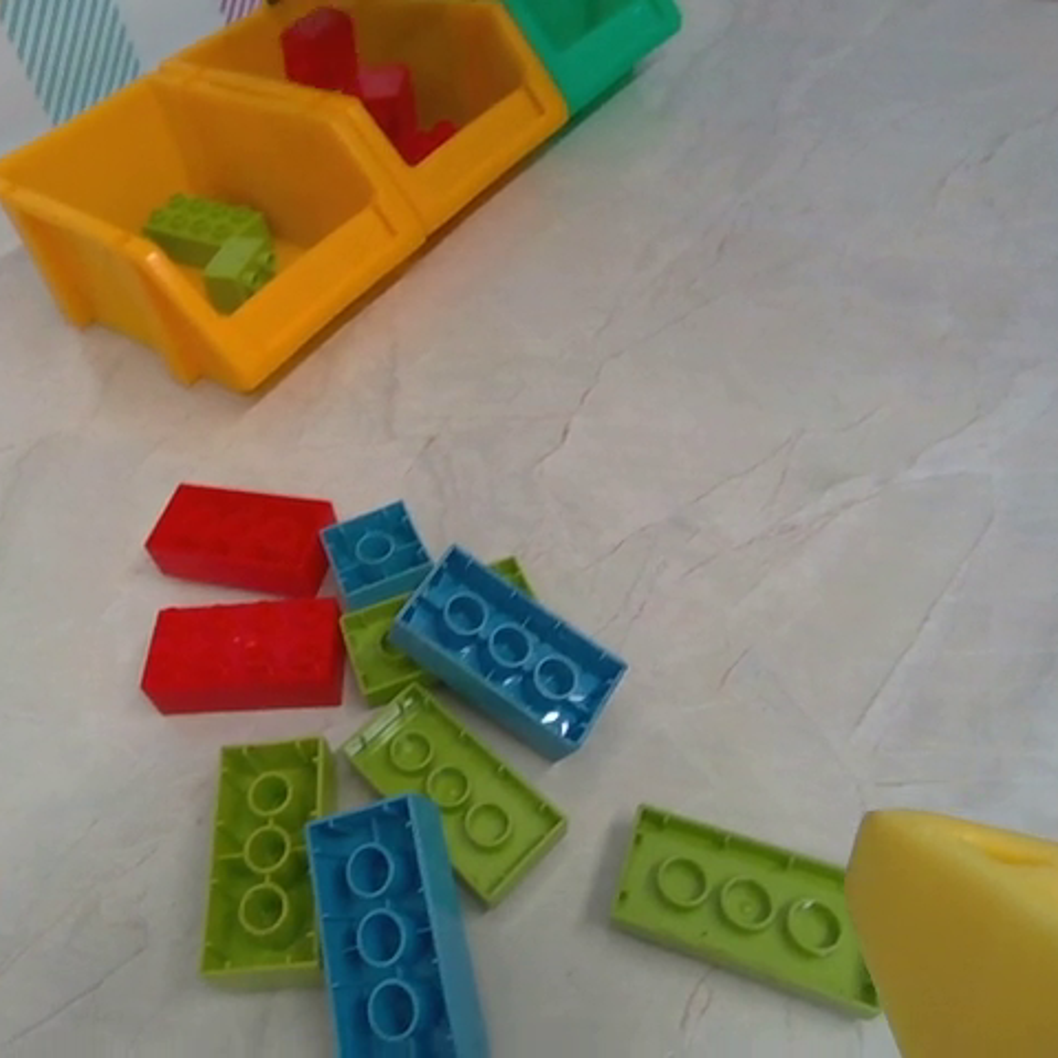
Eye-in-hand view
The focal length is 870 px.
Taking depth into account, what's the distance between the long blue brick @ <505, 655> and the small green brick @ <276, 783>?
=> roughly 77 mm
Verify: width of the long blue brick @ <505, 655> > 20 mm?
=> yes
Give me the longest visible dimension of the long blue brick @ <505, 655>.
=> roughly 64 mm
Depth estimate for the small green brick @ <276, 783>, please.
=> roughly 252 mm
How much distance separates the camera from the long blue brick @ <505, 655>?
=> roughly 260 mm
